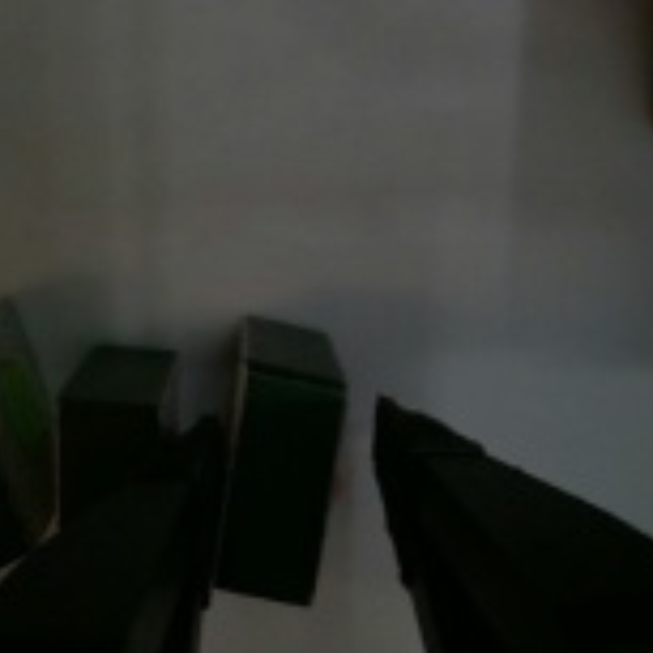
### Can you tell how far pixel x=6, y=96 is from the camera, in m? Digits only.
0.144

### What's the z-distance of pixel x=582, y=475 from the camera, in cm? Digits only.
17.4

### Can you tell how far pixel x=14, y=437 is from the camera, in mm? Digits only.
127

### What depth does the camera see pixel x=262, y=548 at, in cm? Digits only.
13.0

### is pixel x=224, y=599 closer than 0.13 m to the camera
No.

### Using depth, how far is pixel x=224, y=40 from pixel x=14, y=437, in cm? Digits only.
7.7

